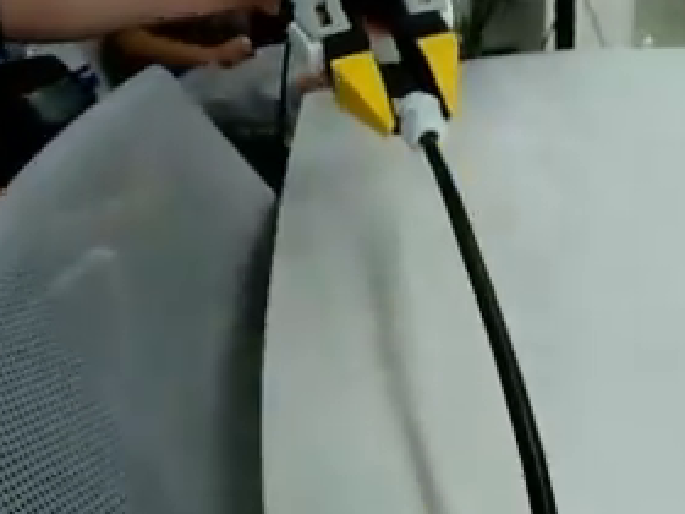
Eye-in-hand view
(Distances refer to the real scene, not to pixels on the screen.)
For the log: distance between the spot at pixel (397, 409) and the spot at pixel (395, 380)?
1.9 cm
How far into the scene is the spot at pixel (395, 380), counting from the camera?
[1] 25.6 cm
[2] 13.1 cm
[1] 25.6 cm
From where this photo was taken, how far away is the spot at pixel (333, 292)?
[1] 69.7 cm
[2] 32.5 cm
[2] 32.5 cm
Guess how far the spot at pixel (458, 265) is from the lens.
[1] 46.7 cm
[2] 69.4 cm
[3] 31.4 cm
[3] 31.4 cm
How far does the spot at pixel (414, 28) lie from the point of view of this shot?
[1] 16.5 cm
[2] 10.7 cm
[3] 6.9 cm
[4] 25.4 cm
[4] 25.4 cm
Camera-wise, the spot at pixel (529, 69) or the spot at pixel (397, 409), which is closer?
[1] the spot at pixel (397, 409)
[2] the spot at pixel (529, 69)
[1] the spot at pixel (397, 409)
